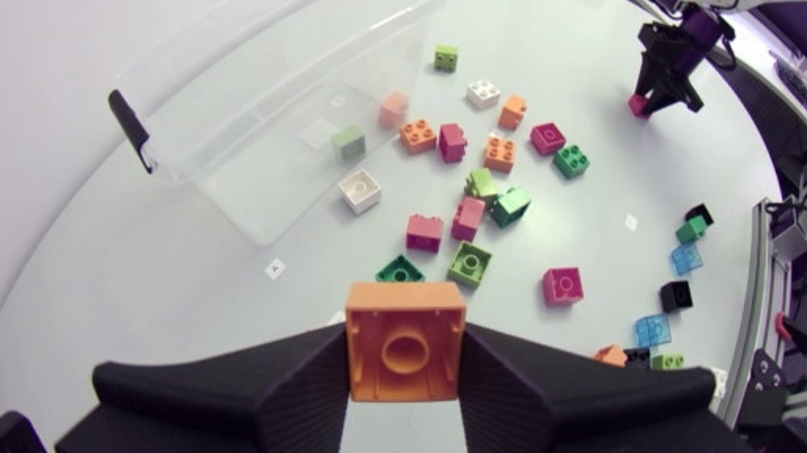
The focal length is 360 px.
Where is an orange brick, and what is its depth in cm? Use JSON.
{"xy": [403, 315], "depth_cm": 9.8}
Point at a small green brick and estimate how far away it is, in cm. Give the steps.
Location: (510, 205)
Opposite edges: (495, 221), (524, 192)
Size in the image = √((524 - 495)² + (221 - 192)²) = 41 px
True size ≈ 4.1 cm
Depth = focal length · true size / size in the image = 360 · 4.1 / 41 = 36.0 cm
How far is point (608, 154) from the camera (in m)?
0.403
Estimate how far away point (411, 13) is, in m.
0.243
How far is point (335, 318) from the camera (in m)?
0.312
